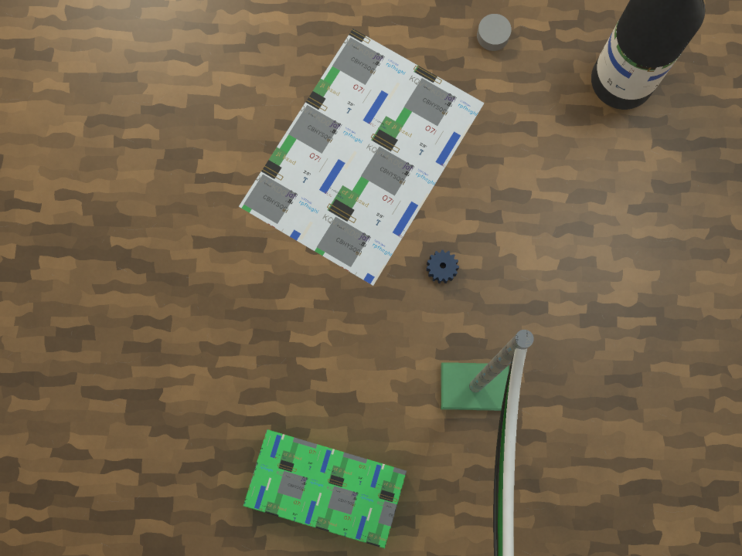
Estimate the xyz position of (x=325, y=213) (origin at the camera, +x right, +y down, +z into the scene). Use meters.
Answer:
(-0.061, -0.086, 1.546)

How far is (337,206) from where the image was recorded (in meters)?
1.548

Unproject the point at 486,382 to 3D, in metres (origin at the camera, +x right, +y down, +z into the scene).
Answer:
(0.137, 0.124, 1.366)

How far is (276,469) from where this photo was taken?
1442 mm

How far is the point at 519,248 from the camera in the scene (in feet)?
5.056

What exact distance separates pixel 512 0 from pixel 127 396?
75.4 cm

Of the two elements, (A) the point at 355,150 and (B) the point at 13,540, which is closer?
(B) the point at 13,540

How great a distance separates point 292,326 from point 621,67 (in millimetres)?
537

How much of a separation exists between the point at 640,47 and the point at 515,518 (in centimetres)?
60.7

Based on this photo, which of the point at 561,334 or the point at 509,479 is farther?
the point at 561,334

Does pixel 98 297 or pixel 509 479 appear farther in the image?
pixel 98 297

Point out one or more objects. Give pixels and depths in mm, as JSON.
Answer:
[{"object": "cylinder", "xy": [494, 32], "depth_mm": 1576}, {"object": "gear", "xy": [445, 262], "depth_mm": 1518}]

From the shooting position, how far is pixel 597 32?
5.256 feet

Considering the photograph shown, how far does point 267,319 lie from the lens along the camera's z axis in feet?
4.979

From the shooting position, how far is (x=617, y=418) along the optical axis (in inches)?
59.03

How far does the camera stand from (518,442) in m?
1.491

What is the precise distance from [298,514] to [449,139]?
539 millimetres

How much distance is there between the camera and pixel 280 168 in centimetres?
155.7
